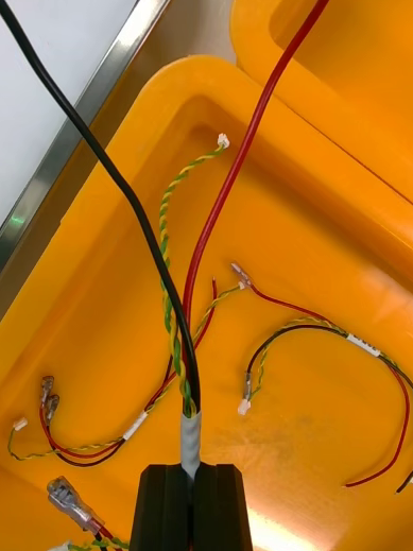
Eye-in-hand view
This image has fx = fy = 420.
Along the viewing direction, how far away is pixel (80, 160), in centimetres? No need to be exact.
About 24 centimetres.
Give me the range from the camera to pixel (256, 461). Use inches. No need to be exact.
I'd estimate 11 inches.
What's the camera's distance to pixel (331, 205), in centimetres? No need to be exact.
It's roughly 20 centimetres from the lens.
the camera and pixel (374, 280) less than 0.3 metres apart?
Yep
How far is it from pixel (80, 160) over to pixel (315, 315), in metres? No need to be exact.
0.17 metres
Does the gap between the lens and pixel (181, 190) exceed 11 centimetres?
Yep
